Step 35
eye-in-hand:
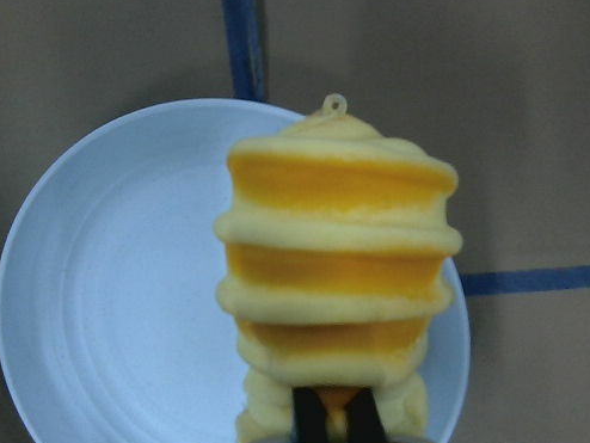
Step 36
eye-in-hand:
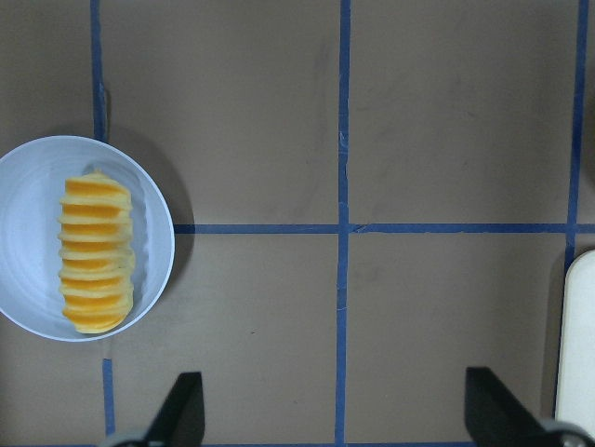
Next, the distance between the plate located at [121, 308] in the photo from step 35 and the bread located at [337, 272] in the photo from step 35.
Around 16.3 centimeters
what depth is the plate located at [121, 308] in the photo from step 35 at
Around 26.3 centimeters
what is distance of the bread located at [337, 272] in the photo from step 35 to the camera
Around 13.2 centimeters
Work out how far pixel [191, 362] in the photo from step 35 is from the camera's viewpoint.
Around 26.3 centimeters
